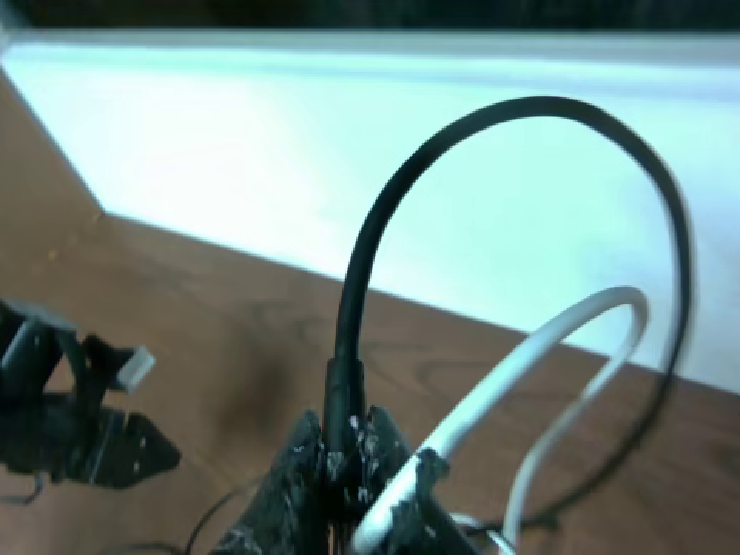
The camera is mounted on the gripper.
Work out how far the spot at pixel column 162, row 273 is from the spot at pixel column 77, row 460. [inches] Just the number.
21.1

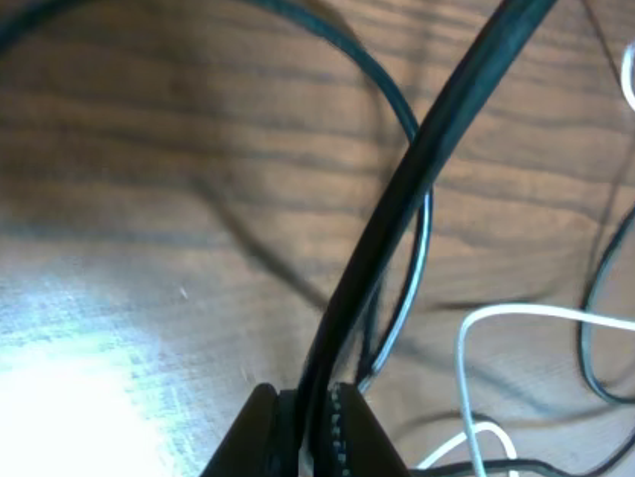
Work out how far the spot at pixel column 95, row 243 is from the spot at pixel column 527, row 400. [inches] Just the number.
8.4

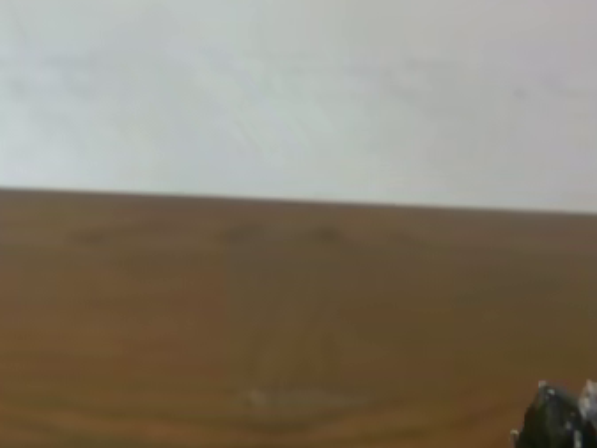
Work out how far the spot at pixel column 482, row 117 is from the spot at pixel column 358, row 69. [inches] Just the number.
5.5

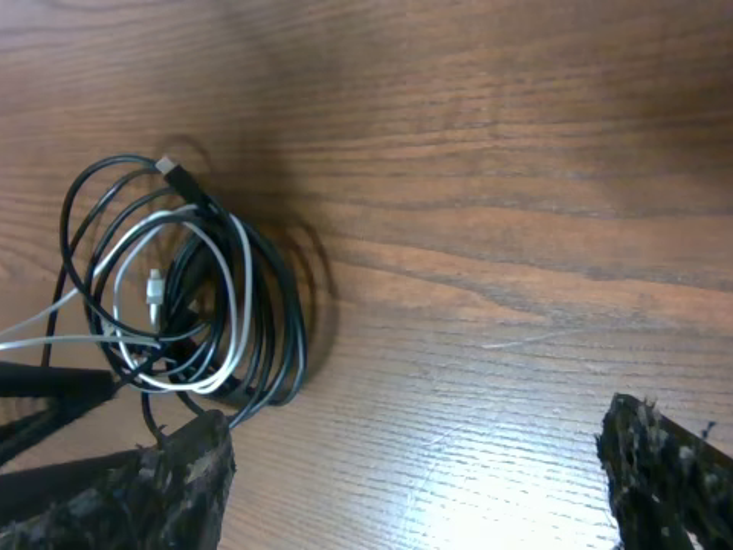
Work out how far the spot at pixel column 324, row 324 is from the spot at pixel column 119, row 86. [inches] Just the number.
9.9

